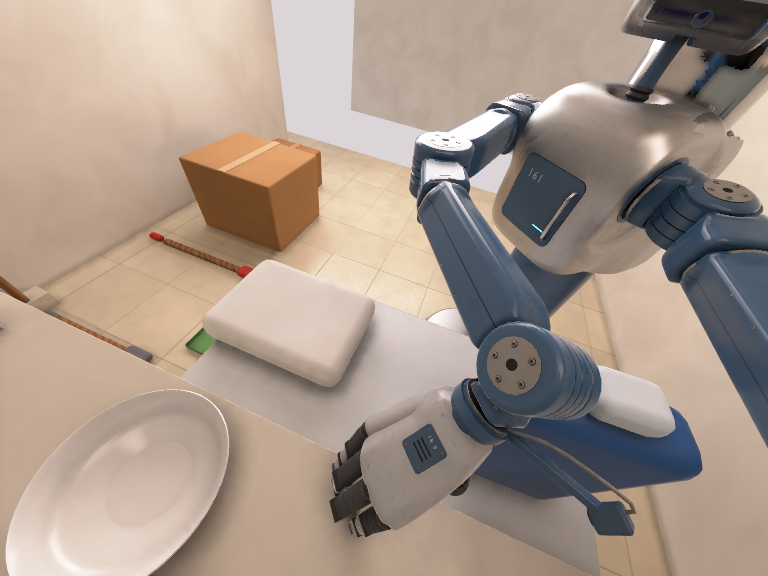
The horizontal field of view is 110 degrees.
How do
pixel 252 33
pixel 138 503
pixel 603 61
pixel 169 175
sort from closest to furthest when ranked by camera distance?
1. pixel 138 503
2. pixel 169 175
3. pixel 252 33
4. pixel 603 61

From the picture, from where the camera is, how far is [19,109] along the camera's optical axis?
1329 mm

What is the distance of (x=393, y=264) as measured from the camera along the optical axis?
86.27 inches

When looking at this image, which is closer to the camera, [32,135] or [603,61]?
[32,135]

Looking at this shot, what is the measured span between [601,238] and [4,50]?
252.1 centimetres

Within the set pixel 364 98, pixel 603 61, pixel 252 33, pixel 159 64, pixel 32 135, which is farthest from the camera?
pixel 364 98

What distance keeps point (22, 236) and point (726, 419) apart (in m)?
3.568

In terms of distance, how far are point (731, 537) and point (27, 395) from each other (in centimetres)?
209.8

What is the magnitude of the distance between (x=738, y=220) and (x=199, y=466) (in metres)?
0.923

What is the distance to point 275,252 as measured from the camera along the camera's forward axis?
6.903 ft

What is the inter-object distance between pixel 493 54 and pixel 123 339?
485.5 centimetres

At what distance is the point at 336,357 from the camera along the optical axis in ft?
1.963

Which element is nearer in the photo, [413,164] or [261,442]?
[261,442]

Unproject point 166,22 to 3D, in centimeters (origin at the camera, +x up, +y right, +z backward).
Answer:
(172.5, -141.3, -175.5)

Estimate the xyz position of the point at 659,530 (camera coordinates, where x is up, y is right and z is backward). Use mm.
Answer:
(-1114, 1265, -1240)

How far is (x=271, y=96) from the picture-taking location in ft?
9.140

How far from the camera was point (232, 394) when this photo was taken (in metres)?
0.592

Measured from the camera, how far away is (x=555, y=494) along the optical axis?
46.6cm

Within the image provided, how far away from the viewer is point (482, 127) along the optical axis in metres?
0.600

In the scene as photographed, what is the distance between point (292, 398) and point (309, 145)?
3.617 metres

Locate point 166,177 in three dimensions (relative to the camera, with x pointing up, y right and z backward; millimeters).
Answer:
(856, -1685, -2092)

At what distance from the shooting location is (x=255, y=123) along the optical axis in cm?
271.4

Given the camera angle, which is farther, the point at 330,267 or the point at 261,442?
the point at 330,267
